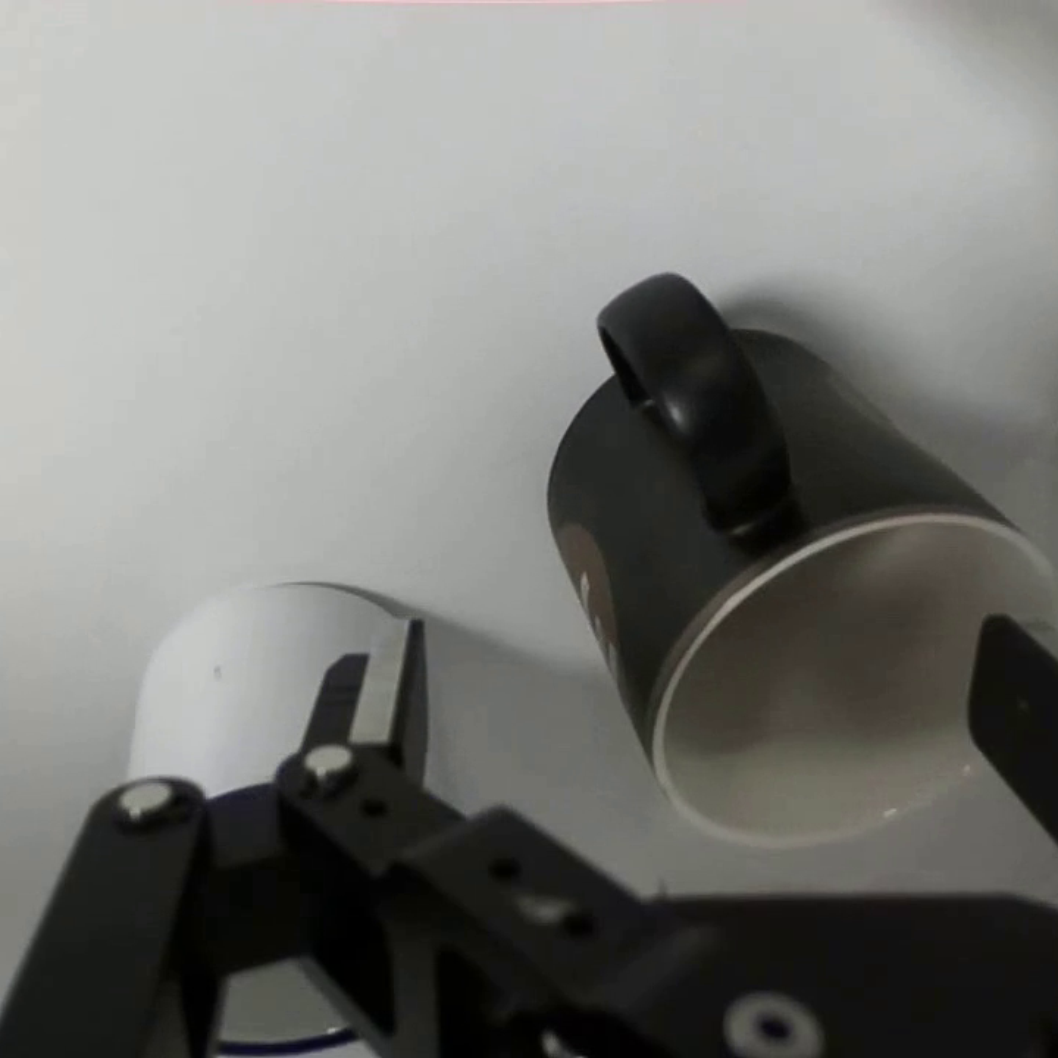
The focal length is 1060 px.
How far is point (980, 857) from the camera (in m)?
0.394
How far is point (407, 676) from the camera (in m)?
0.137
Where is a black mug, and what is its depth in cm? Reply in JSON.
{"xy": [732, 573], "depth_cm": 19.3}
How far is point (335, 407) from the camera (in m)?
0.251
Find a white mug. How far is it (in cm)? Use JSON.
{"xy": [232, 691], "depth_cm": 24.7}
